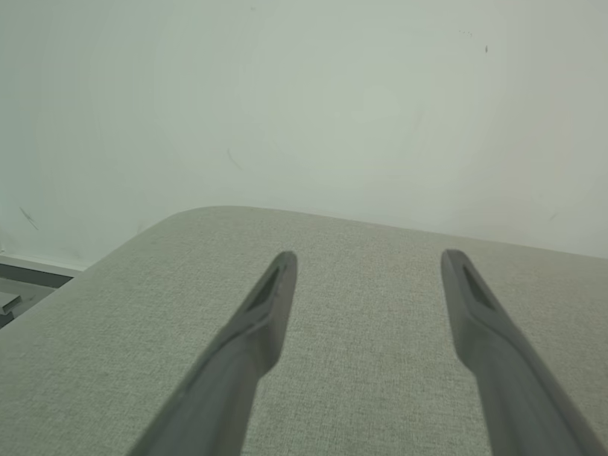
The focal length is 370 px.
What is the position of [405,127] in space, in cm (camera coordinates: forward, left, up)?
(58.8, -16.8, 16.8)

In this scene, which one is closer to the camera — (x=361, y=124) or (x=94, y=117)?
(x=361, y=124)

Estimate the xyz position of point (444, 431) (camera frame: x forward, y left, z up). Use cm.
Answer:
(20.5, -8.7, -12.8)

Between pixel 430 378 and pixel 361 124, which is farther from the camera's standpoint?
pixel 361 124

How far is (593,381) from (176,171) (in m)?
0.70

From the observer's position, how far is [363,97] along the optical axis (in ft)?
1.94

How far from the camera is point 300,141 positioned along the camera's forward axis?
643 mm

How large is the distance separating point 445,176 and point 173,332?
49.1 cm

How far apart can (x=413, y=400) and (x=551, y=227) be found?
52.4 cm

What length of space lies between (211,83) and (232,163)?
0.445ft

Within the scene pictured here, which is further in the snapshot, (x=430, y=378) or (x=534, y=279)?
(x=534, y=279)

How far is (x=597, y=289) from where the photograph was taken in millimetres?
340

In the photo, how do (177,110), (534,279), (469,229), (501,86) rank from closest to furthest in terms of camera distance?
(534,279) → (501,86) → (469,229) → (177,110)

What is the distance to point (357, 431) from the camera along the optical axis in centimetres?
21.1

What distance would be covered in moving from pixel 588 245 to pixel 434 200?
29.5 centimetres

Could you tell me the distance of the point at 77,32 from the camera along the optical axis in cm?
67.8

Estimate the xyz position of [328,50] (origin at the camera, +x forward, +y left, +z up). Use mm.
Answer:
(580, -39, 279)

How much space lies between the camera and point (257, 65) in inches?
24.31

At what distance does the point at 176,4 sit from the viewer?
24.34 inches

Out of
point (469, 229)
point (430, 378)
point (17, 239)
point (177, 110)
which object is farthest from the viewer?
point (17, 239)

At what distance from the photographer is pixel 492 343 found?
68 millimetres

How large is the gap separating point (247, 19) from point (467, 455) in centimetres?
64.0

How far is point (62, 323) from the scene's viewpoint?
0.32 metres
